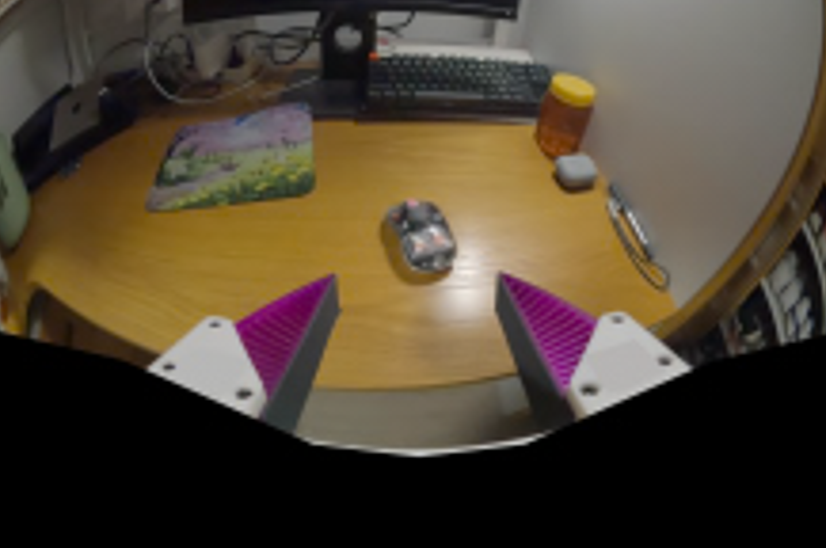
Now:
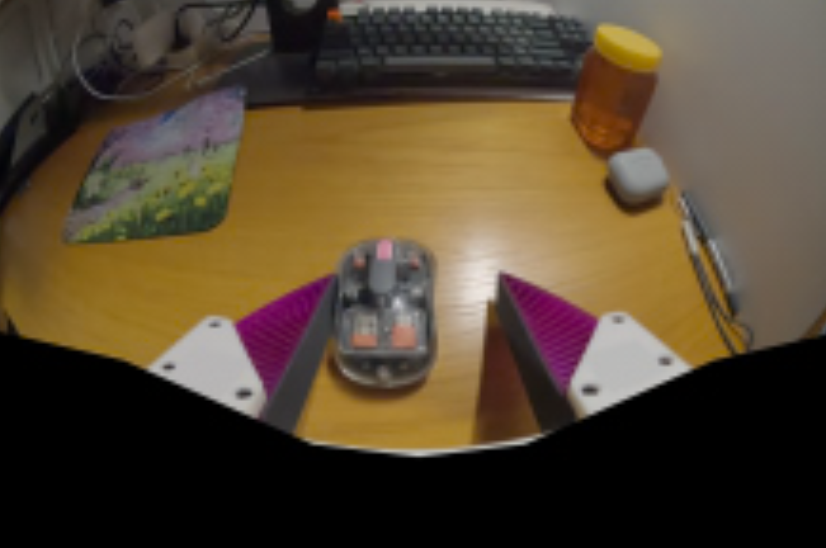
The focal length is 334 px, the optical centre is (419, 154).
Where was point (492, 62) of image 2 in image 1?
[483, 98]
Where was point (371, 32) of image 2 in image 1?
[402, 72]
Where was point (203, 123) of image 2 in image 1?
[278, 127]
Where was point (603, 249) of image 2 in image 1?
[549, 210]
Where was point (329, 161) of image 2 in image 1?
[379, 156]
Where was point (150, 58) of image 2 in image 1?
[210, 71]
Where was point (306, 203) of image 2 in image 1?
[369, 179]
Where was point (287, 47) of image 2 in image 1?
[333, 75]
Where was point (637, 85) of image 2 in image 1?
[578, 114]
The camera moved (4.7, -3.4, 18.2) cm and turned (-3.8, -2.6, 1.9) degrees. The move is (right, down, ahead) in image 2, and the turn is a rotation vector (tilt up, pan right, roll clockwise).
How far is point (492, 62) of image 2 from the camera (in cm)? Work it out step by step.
Match in image 1: (483, 98)
Lens distortion: small
Without the rotation = (483, 98) rotated by (3.8, 2.6, -1.9) degrees = (498, 72)
Disparity in y = 72 − 62 = 10 px
Pixels from centre = 72 − 154 = -82 px
Depth = (focal length × move down − pixels from centre × move ahead) ÷ disparity = (334 × (-3.4) − (-82) × 18.2) ÷ 10 = (-1135.6 − (-1492.4)) ÷ 10 = 356.8 ÷ 10 = 35.7 cm
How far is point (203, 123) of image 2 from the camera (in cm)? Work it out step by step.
Match in image 1: (278, 127)
Lens distortion: too large to triangulate
Estimated depth ≈ 33.3 cm
